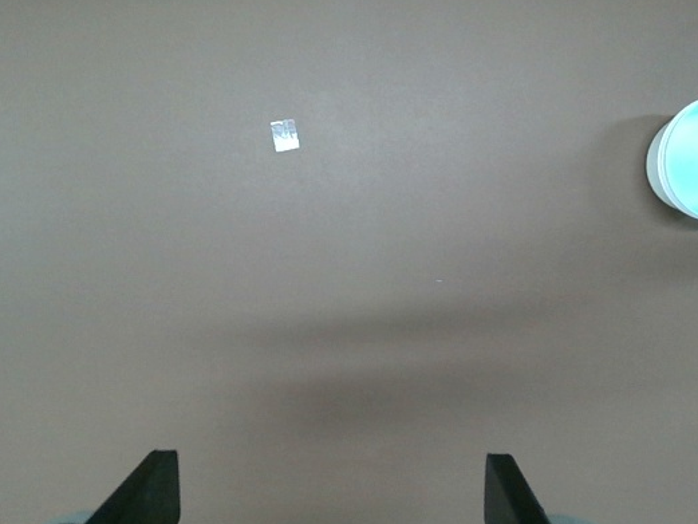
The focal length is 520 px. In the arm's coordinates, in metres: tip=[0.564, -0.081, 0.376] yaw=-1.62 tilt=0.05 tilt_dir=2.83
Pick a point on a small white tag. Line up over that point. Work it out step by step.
Small white tag: pixel (287, 136)
Spot straight below the gripper: (362, 277)
Gap right in the picture ≈ -0.073 m
Gap up in the picture ≈ 0.147 m
Picture right, in the arm's axes = (cos(yaw), sin(yaw)) = (cos(-1.62), sin(-1.62)) = (-0.049, -0.999)
Picture up, in the arm's axes = (-sin(yaw), cos(yaw)) = (0.999, -0.049)
Move = gap right × picture right + gap up × picture up = -0.073 × (-0.049, -0.999) + 0.147 × (0.999, -0.049) = (0.150, 0.066) m
Target = tip + move = (0.564, -0.081) + (0.150, 0.066) = (0.714, -0.015) m
Distance to move = √(0.150² + 0.066²) = 0.164 m
Lined up before moving (within 0.02 m)? 0.164 ≥ 0.02, so no
